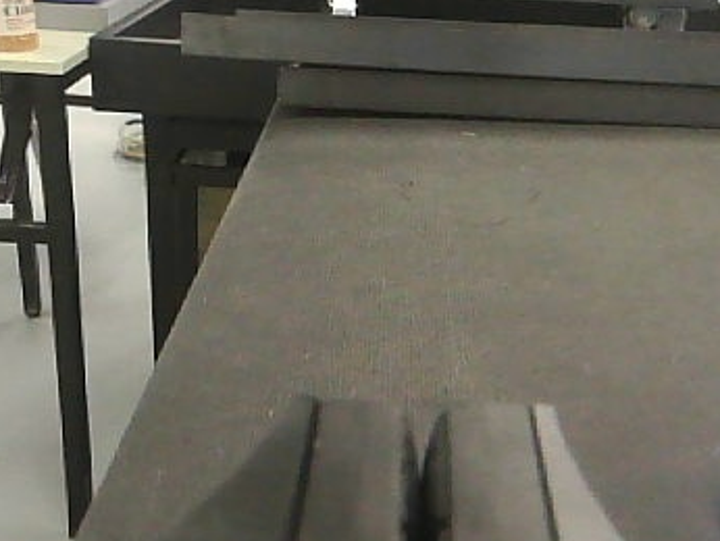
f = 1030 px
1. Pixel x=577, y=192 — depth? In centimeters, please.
It's roughly 79.4 centimeters from the lens.
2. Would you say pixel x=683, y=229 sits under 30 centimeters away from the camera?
No
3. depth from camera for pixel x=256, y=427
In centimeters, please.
Its depth is about 46.2 centimeters.
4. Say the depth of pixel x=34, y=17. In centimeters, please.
It's about 139.9 centimeters away.
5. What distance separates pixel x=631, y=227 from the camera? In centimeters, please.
It's roughly 72.3 centimeters from the lens.
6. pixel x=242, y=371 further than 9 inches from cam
Yes
